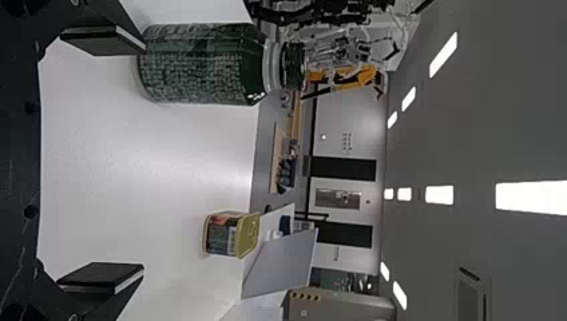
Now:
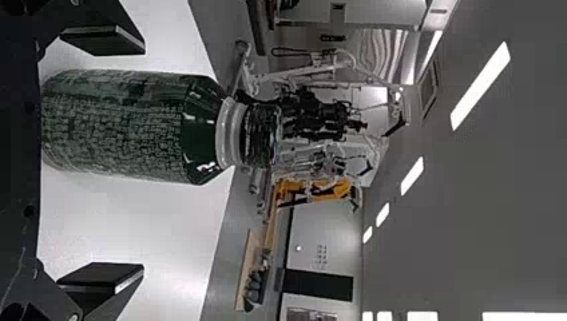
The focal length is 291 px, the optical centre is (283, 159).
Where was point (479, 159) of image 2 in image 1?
[523, 30]
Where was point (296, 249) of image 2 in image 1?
[321, 138]
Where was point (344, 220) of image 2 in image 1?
[368, 107]
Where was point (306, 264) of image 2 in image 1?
[332, 151]
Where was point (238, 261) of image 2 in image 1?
[269, 152]
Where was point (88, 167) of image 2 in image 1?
[178, 101]
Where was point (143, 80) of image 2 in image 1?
[205, 35]
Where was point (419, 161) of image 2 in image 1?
[452, 38]
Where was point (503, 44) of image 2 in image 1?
out of view
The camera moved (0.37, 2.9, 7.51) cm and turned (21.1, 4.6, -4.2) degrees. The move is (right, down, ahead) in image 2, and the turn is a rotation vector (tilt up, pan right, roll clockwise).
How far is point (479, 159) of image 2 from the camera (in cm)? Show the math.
In image 1: (523, 30)
Lens distortion: small
With the camera's turn undone = (523, 30) rotated by (-21.1, -4.6, 4.2) degrees = (475, 163)
Disparity in x = 475 - 479 = -4 px, too small to triangulate
Estimated depth ≈ 329.1 cm
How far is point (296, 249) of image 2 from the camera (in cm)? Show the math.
In image 1: (321, 138)
Lens distortion: small
With the camera's turn undone = (321, 138) rotated by (-21.1, -4.6, 4.2) degrees = (296, 250)
Disparity in y = 250 - 249 = 1 px, too small to triangulate
Estimated depth ≈ 989.5 cm
